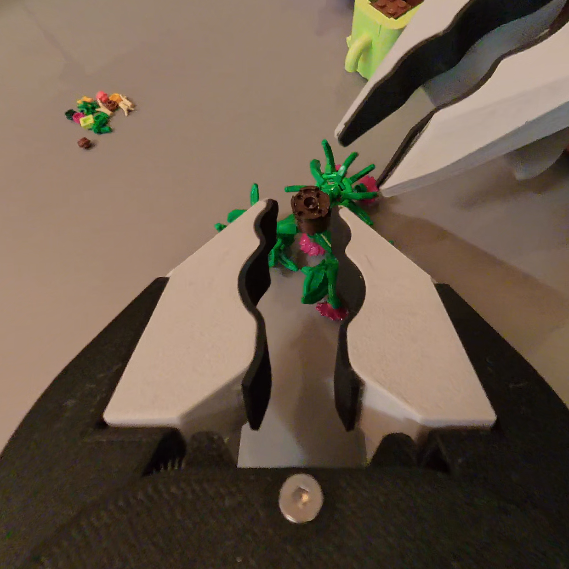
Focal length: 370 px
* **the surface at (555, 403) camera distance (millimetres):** 67
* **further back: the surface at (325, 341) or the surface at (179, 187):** surface at (179, 187)
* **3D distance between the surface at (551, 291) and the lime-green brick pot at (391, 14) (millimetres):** 168
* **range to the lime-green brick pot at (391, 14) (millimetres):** 187
